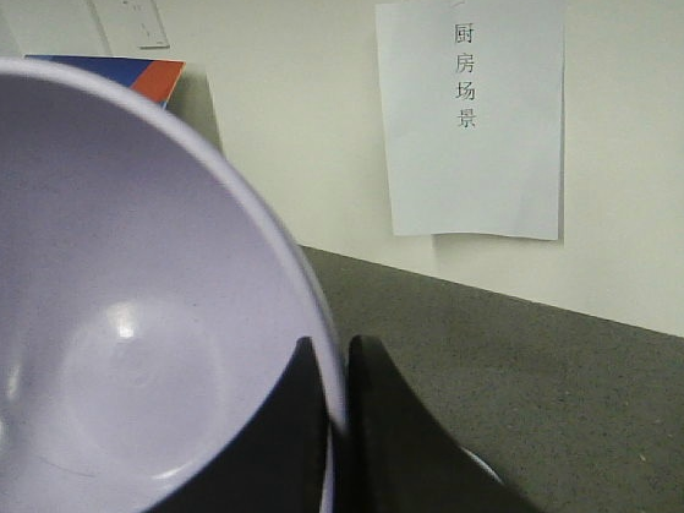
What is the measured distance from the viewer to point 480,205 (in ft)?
2.59

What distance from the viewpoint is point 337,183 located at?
95.0cm

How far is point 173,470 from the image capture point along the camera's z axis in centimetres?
17.3

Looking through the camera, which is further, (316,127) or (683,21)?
(316,127)

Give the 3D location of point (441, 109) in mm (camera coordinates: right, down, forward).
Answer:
(122, -181, 736)

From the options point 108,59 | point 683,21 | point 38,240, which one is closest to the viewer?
point 38,240

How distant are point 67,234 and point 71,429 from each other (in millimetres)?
56

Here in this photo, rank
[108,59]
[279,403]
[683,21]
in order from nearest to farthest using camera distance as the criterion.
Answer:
[279,403], [683,21], [108,59]

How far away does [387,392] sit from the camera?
3.69 inches

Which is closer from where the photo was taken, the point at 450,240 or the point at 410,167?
the point at 410,167

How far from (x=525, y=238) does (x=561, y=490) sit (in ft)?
1.07

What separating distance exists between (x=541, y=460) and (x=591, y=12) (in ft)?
1.49

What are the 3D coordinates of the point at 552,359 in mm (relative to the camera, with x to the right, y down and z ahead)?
(252, 122, 734)

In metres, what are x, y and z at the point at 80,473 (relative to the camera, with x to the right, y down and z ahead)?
(-0.073, 0.060, 0.174)

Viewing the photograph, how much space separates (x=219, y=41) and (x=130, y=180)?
2.842ft

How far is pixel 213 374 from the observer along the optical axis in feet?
0.56

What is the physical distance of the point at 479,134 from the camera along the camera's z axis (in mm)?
738

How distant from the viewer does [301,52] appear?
0.86 meters

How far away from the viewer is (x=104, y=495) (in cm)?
17.2

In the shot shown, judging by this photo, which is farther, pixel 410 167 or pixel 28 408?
pixel 410 167

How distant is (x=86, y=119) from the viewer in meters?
0.14

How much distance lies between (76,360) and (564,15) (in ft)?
2.02

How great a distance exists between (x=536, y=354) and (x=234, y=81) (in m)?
0.62
